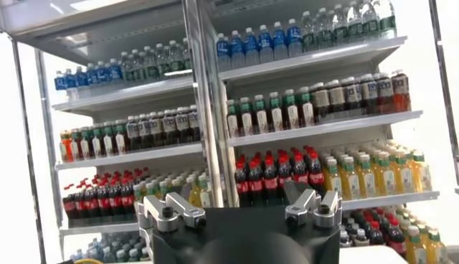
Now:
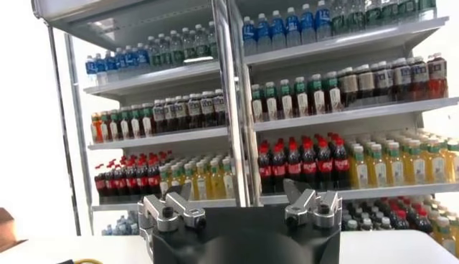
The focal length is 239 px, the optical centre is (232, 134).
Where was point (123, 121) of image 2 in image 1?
[95, 139]
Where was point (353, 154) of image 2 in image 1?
[328, 167]
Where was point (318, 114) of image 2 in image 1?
[292, 128]
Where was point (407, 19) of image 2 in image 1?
[371, 38]
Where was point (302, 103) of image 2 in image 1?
[276, 118]
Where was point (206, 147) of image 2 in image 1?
[182, 164]
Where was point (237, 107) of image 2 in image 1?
[213, 122]
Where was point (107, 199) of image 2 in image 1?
[77, 221]
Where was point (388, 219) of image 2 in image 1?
[363, 230]
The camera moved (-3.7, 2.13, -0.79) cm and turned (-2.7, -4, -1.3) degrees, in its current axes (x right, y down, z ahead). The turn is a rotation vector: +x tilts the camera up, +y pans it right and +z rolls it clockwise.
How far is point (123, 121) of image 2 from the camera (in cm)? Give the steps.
Same point in image 1: (95, 139)
Lens distortion: small
With the camera's turn undone = (95, 139) rotated by (2.7, 4, 1.3) degrees = (116, 125)
Shift in x = 116 − 123 = -7 px, too small to triangulate
Depth by eye ≈ 135.5 cm
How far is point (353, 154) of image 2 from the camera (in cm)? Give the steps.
Same point in image 1: (328, 167)
Lens distortion: small
With the camera's turn undone = (328, 167) rotated by (2.7, 4, 1.3) degrees = (347, 159)
Shift in x = 347 − 353 = -6 px, too small to triangulate
Depth by eye ≈ 107.5 cm
